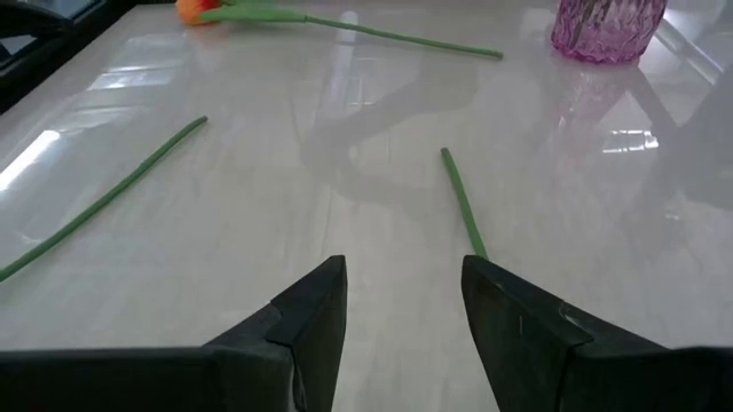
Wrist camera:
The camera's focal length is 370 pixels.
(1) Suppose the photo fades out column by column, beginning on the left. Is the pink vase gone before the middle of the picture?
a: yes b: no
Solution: b
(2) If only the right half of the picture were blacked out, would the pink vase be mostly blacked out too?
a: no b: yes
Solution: b
